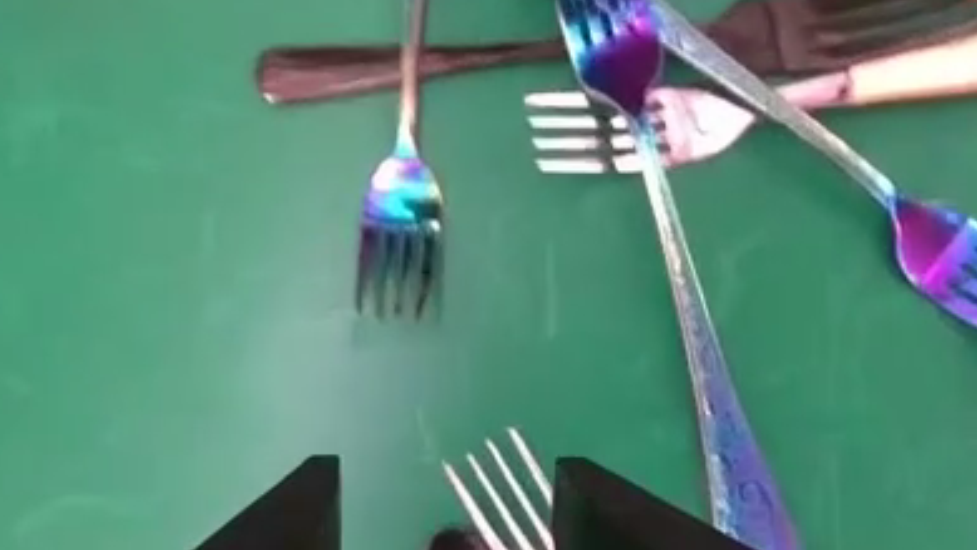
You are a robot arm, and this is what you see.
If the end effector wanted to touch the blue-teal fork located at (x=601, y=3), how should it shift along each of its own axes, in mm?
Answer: Move the gripper 56 mm to the right, 70 mm up and 158 mm forward.
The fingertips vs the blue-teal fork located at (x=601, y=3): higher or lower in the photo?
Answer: In the photo, the fingertips appear lower than the blue-teal fork located at (x=601, y=3).
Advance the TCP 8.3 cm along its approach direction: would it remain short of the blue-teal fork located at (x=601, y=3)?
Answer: yep
